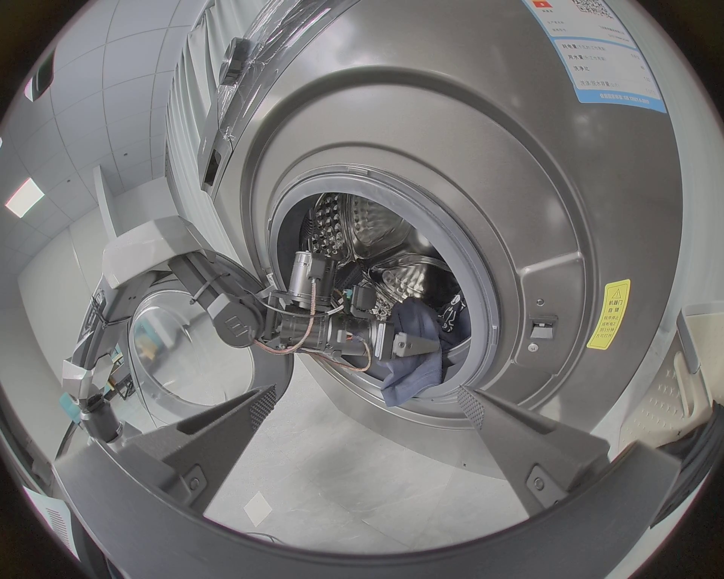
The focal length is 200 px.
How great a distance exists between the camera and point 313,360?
43.1 cm

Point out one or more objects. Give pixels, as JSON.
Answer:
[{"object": "white panelled ceiling", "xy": [113, 97]}]

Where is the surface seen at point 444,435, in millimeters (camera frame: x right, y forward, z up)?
(143, 280, -257)

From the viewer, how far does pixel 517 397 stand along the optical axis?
0.15m

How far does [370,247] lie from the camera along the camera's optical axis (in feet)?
1.88

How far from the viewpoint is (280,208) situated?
0.21m

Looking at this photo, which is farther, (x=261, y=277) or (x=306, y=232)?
(x=261, y=277)

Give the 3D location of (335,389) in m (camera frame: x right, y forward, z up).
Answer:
(-0.069, 0.468, -0.257)

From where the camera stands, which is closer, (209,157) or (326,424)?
(209,157)

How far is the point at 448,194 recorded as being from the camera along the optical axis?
0.11 m

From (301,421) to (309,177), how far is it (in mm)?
786

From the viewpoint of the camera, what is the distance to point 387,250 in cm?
53.4

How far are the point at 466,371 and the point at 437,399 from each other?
0.09m

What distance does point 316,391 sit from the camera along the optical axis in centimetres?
75.8

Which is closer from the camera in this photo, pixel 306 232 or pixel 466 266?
pixel 466 266

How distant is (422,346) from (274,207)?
25.8 cm

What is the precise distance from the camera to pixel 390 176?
0.13m
